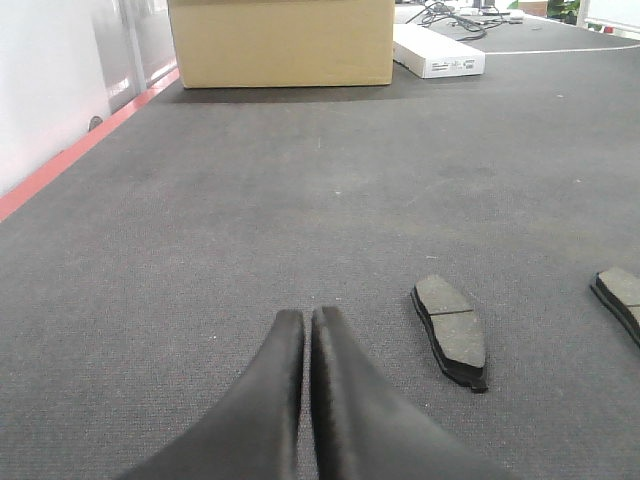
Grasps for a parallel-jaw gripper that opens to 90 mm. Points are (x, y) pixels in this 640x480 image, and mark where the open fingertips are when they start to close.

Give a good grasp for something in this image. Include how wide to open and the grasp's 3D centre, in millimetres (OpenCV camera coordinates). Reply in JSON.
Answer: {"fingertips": [[410, 330], [489, 323]], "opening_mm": 57, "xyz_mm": [101, 77, 353]}

